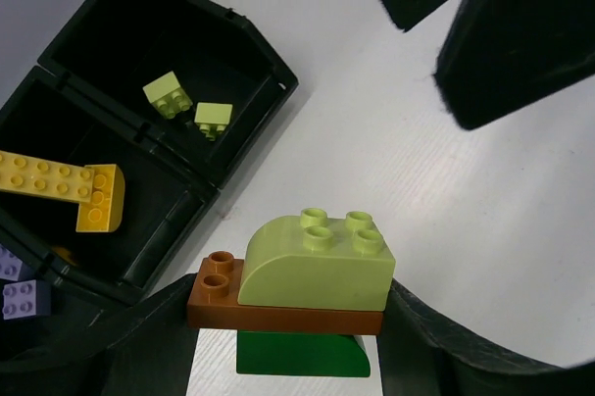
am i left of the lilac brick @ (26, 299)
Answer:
No.
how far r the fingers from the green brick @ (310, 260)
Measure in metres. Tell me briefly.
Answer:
The fingertips are 0.040 metres from the green brick @ (310, 260).
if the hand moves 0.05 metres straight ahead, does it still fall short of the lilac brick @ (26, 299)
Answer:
Yes.
